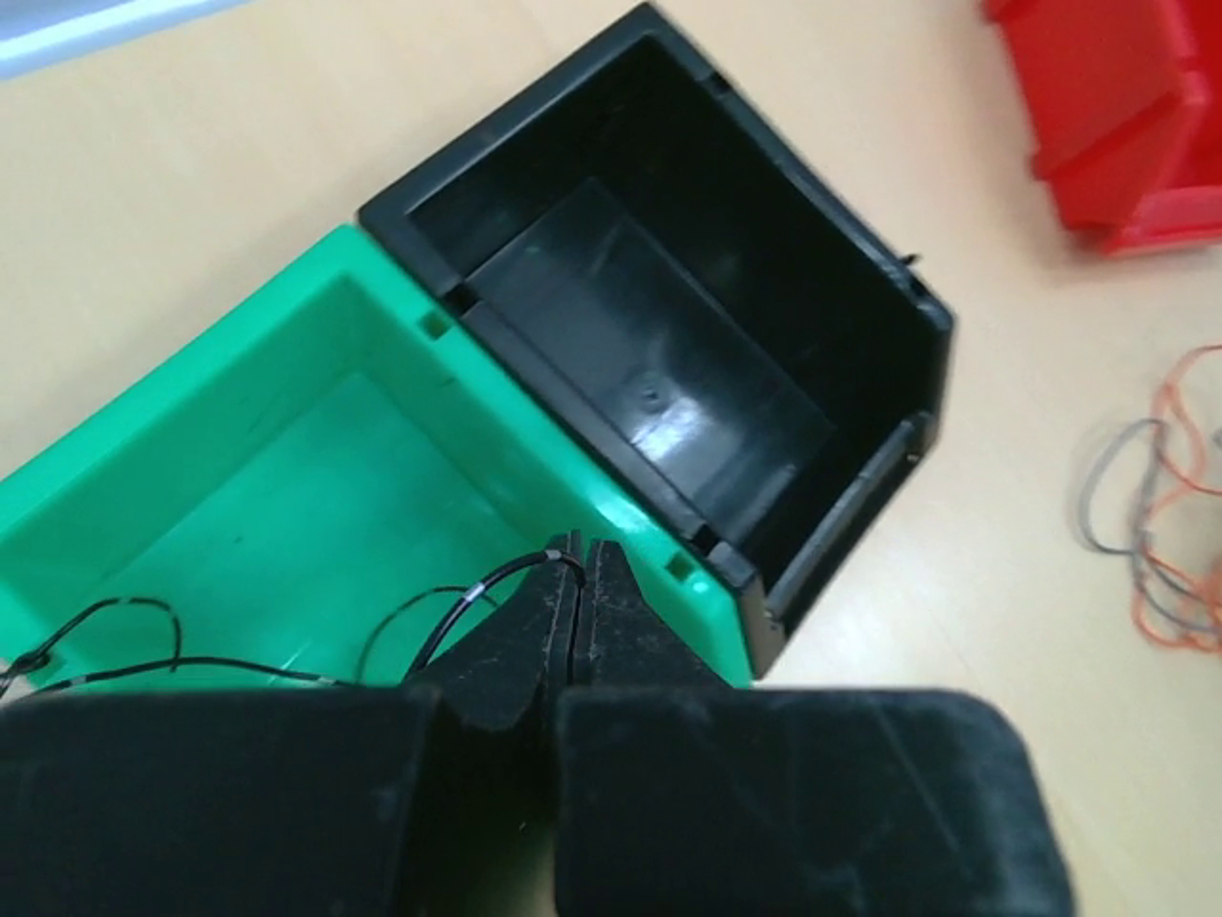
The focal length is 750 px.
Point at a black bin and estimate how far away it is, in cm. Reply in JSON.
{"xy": [621, 230], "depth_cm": 29.7}
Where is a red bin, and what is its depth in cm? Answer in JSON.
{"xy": [1117, 75], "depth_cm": 32.5}
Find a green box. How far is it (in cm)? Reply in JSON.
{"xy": [333, 459], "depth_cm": 25.0}
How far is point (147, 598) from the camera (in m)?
0.226
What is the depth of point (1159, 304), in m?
0.379
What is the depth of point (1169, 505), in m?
0.355
